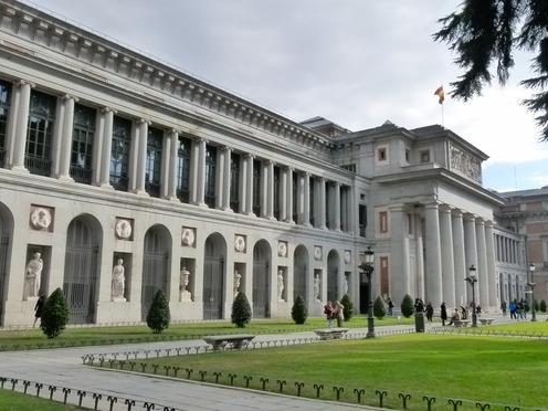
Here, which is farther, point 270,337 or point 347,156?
point 347,156

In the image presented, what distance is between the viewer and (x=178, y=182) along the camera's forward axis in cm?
3677

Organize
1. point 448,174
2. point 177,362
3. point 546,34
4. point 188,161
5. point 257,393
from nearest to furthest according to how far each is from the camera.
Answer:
point 546,34, point 257,393, point 177,362, point 188,161, point 448,174

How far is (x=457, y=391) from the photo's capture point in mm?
10305

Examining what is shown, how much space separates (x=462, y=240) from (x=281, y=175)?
78.9 feet

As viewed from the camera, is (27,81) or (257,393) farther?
(27,81)

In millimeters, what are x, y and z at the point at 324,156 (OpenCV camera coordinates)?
(5476, -5354, 56692)

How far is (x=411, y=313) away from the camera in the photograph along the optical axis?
46861 millimetres

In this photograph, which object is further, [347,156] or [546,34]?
[347,156]

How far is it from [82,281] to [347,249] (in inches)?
1149

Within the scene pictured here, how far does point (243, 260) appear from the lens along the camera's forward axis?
39143 mm

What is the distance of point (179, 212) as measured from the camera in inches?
1359

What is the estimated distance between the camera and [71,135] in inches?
1151

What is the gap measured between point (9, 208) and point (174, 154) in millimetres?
11994

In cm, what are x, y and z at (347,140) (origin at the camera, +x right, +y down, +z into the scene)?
(818, -719, 5796)

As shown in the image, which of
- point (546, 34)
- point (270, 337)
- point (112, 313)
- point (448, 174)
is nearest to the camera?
point (546, 34)

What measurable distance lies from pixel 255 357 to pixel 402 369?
15.1 feet

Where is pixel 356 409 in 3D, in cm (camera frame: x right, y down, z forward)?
(137, 339, 867)

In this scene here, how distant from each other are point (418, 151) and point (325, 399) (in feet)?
170

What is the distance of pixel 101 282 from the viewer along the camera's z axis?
29.1 metres

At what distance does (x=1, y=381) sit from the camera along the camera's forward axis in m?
10.1

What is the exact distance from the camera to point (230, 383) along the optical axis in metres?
11.0

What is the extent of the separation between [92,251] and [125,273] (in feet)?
7.97
